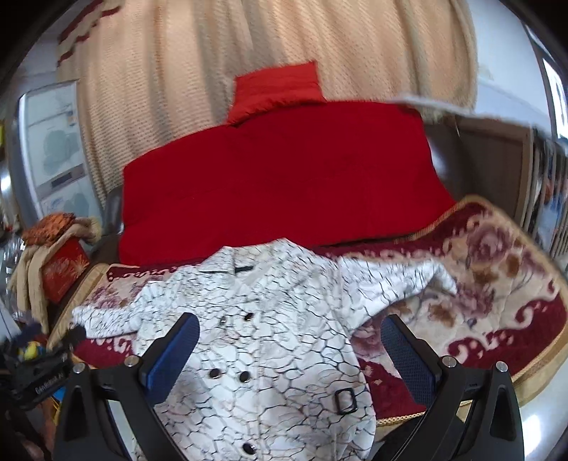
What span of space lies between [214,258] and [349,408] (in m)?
0.484

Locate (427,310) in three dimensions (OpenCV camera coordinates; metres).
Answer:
(0.267, 0.116, 0.343)

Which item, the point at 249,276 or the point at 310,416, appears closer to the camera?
the point at 310,416

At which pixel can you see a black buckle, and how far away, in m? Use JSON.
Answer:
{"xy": [345, 400], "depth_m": 0.237}

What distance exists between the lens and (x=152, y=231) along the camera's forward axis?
76.1 cm

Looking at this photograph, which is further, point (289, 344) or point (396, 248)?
point (396, 248)

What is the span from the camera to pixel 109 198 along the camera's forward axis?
0.974 meters

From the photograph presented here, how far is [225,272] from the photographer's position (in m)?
0.525

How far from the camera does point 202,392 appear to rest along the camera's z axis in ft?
0.910

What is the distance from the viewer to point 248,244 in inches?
26.54

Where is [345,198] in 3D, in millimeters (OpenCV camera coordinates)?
(174, -155, 633)

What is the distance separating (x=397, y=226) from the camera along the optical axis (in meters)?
0.597

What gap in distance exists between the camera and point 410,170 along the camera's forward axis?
61.7 cm

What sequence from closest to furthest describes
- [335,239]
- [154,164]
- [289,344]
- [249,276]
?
[289,344] < [249,276] < [335,239] < [154,164]

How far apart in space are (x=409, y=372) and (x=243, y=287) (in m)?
0.415

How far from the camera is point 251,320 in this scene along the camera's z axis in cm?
37.8

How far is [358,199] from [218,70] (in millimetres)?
888

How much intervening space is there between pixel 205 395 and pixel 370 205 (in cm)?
62.9

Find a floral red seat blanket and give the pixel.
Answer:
[497,283]
